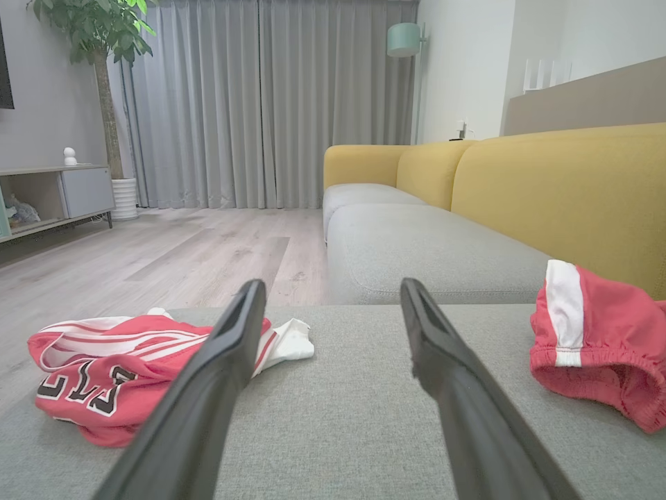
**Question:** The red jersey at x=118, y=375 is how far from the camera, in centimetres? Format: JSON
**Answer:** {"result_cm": 26.6}

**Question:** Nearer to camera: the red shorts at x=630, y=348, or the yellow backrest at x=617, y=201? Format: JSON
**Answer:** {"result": "red shorts"}

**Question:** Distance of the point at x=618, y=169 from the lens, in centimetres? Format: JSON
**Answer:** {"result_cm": 74.5}

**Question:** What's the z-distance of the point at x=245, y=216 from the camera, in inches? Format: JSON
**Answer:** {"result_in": 129.4}

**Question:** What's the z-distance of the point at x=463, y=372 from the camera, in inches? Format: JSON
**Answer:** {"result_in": 2.9}

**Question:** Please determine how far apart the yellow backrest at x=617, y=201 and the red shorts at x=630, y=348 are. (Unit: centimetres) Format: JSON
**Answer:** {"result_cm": 64.0}

